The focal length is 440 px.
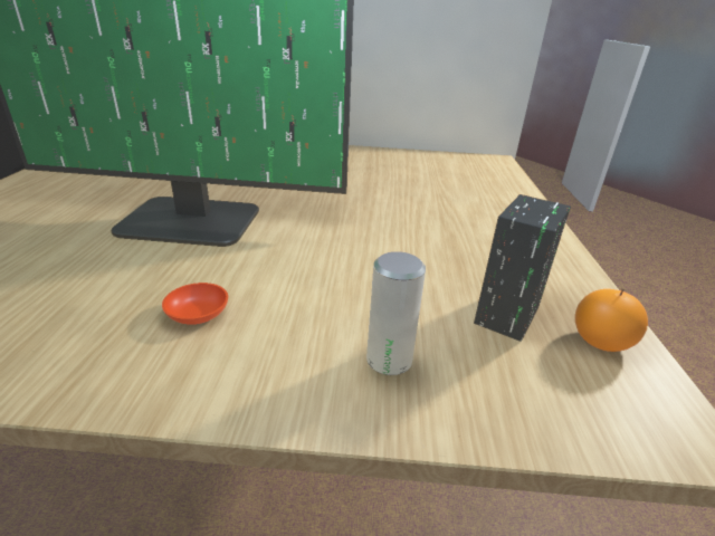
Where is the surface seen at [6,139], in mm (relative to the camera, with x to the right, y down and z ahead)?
(-1400, -514, 1760)

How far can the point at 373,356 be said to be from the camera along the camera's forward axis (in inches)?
19.20

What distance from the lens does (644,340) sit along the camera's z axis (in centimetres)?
57.2

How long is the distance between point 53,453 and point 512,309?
1.542 metres

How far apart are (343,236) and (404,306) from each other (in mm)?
364

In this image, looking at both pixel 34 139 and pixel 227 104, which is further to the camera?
pixel 34 139

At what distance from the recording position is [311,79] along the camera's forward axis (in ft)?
2.170

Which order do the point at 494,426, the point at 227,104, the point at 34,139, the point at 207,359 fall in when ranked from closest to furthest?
the point at 494,426 < the point at 207,359 < the point at 227,104 < the point at 34,139

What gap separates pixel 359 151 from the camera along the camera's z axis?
48.97 inches

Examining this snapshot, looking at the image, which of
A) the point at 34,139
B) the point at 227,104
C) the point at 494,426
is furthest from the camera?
the point at 34,139

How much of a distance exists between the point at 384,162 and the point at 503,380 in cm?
78.8

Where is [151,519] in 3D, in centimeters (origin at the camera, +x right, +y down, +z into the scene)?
(-58.1, 71.0, 124.4)

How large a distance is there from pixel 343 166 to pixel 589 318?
1.395ft

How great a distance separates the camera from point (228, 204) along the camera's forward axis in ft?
2.808

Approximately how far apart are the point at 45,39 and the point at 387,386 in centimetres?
71.4

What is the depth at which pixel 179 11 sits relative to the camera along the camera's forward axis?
0.630 m

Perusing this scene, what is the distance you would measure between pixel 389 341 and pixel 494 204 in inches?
23.12

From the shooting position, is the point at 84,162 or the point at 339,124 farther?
the point at 84,162

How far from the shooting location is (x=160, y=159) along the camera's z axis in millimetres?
746

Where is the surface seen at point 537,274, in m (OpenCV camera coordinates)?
(0.207, 0.007, 0.507)

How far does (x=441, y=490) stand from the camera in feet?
4.461

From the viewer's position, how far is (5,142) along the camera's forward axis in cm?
175.6
